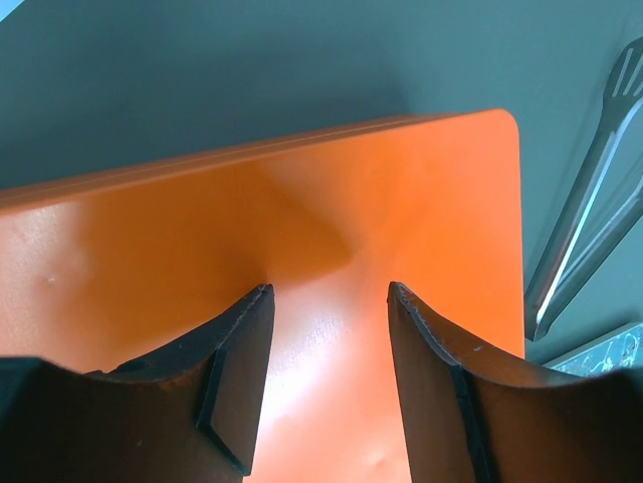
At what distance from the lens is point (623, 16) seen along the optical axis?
1.062 feet

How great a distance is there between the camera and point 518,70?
0.282 metres

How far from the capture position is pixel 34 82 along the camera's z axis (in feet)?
0.513

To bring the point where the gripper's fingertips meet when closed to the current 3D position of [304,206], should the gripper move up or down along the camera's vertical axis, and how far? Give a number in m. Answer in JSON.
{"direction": "up", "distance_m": 0.032}

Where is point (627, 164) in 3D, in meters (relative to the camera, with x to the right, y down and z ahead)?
(0.297, -0.076, 0.383)

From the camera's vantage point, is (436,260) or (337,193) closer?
(337,193)

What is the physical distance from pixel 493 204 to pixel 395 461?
13.7 cm

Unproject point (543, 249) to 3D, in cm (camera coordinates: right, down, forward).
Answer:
(19.3, 0.6, 34.8)

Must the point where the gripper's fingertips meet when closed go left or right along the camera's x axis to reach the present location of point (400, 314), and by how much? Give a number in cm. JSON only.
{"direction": "right", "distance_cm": 2.2}

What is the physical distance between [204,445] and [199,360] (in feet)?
0.051

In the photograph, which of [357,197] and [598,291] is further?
[598,291]

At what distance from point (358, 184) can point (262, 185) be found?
0.038 m

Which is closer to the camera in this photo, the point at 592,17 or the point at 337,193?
the point at 337,193

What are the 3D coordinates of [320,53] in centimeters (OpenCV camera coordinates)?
(-0.3, -10.1, 21.0)

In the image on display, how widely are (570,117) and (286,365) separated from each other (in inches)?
12.33

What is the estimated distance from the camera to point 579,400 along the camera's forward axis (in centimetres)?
3.9

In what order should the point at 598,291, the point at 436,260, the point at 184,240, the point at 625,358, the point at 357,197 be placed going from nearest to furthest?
1. the point at 184,240
2. the point at 357,197
3. the point at 436,260
4. the point at 598,291
5. the point at 625,358

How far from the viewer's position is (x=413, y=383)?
103mm

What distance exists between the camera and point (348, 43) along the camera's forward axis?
0.216 m

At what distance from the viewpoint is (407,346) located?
0.361 ft

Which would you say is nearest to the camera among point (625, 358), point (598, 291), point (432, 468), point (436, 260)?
point (432, 468)

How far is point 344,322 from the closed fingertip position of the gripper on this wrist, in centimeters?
2.3

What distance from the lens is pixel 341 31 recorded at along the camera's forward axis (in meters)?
0.212

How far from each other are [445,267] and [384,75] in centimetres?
12.3

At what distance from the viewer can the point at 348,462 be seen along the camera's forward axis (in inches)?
7.32

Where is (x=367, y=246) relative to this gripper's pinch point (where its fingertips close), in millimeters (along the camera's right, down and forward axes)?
(16, -18, 13)
